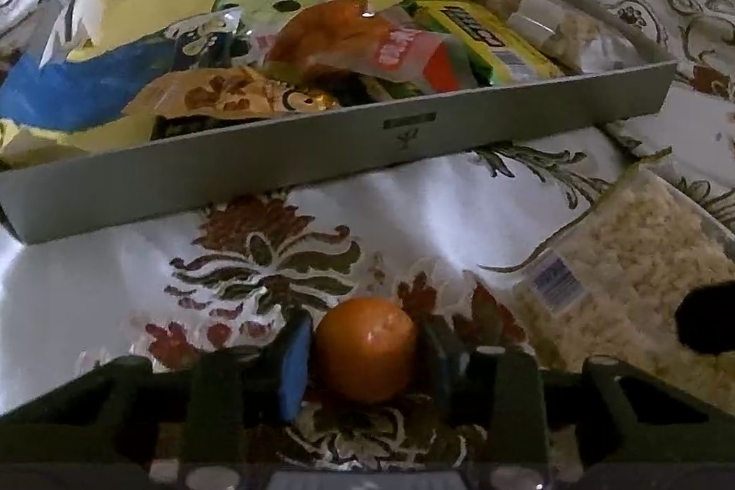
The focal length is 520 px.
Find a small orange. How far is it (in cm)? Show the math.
Pixel: (365, 338)
Endpoints: (359, 402), (369, 298)
Size in the image = √((369 - 359)² + (402 - 298)²) = 104 px
True size ≈ 3.1 cm
Depth = focal length · true size / size in the image = 520 · 3.1 / 104 = 15.5 cm
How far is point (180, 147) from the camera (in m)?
0.18
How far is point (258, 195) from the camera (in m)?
0.21
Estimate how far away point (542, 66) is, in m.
0.26
